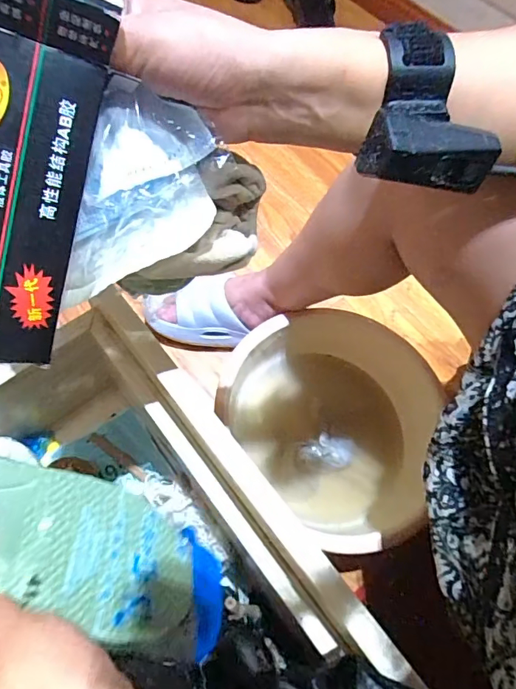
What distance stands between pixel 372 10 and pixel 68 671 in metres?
1.441

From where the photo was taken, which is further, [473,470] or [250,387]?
[250,387]

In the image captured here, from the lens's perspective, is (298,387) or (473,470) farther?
(298,387)

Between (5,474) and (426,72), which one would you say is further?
(5,474)

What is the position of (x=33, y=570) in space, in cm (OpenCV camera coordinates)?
(-13.7, 13.4, 29.1)

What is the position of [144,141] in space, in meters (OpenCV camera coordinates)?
(-0.062, -0.111, 0.243)

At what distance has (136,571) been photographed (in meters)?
0.333

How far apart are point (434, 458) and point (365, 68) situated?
32.0 centimetres

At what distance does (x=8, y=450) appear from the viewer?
0.480 meters

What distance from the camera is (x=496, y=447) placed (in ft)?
1.163

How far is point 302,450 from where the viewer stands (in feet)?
2.276

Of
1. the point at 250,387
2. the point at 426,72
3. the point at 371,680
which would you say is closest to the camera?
the point at 426,72

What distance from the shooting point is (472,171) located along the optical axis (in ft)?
0.820

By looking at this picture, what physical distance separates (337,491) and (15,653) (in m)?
0.503

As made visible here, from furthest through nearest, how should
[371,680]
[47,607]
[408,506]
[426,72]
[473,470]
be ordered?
[408,506] → [473,470] → [371,680] → [47,607] → [426,72]

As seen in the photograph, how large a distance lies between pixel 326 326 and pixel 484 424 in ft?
1.136

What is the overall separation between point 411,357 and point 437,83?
459 millimetres

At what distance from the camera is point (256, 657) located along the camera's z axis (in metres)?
0.385

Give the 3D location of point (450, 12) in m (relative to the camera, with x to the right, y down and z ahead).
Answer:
(0.463, -0.807, 1.103)

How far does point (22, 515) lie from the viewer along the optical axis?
0.974 feet

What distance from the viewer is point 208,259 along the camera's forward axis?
0.286 m

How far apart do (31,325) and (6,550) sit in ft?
0.487

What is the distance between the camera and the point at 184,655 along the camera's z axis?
0.343m
